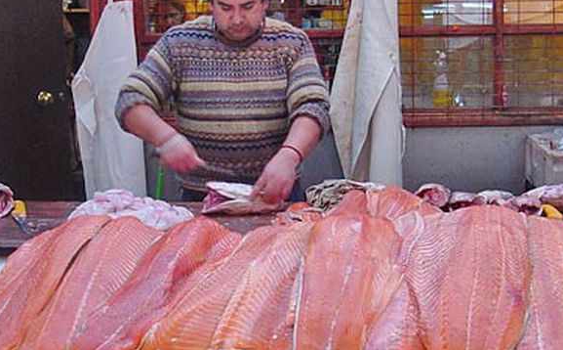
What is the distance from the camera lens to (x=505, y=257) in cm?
181

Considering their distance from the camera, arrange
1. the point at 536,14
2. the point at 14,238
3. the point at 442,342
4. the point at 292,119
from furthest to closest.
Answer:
the point at 536,14
the point at 292,119
the point at 14,238
the point at 442,342

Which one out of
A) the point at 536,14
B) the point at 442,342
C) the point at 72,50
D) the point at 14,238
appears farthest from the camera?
the point at 72,50

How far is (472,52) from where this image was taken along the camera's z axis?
519 cm

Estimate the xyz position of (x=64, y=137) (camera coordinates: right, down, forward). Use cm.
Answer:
(-170, -30, 678)

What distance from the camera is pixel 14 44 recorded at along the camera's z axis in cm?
597

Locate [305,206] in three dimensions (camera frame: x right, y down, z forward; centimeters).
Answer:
(8, 11, 290)

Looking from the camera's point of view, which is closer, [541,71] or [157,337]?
[157,337]

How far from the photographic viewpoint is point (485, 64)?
520 cm

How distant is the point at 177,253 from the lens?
1.97m

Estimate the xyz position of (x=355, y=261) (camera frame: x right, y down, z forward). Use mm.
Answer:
(155, 181, 1808)

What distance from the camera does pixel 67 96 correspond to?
6.95 meters

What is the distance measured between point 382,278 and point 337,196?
1.28 metres

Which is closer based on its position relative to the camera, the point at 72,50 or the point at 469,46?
the point at 469,46

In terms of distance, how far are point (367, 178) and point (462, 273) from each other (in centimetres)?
316

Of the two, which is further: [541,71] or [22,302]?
[541,71]

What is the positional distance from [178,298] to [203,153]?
6.13 ft

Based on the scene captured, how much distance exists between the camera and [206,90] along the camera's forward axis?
3593 millimetres

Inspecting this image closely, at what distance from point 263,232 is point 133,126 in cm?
150

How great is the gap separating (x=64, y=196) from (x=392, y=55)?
10.6 feet

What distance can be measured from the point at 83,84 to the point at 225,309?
11.2 feet

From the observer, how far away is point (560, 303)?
1716mm

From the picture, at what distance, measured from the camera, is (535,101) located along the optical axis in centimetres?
523
